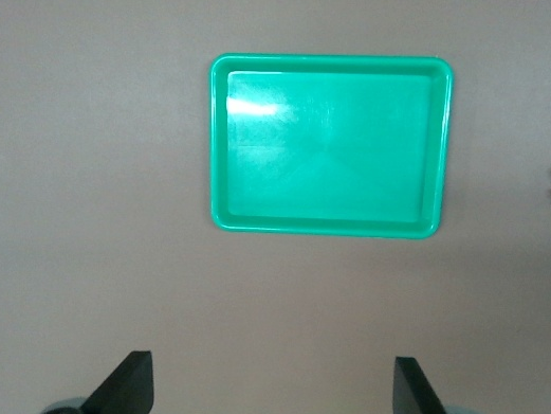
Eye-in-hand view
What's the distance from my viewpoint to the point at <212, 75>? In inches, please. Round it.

Around 23 inches.

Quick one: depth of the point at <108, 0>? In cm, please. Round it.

It's about 61 centimetres away.

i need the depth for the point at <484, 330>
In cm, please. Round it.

Around 63 centimetres.

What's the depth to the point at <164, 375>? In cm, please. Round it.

Maybe 70 centimetres.

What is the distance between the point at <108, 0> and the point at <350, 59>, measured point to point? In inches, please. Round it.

roughly 14 inches

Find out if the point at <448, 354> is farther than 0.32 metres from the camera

yes

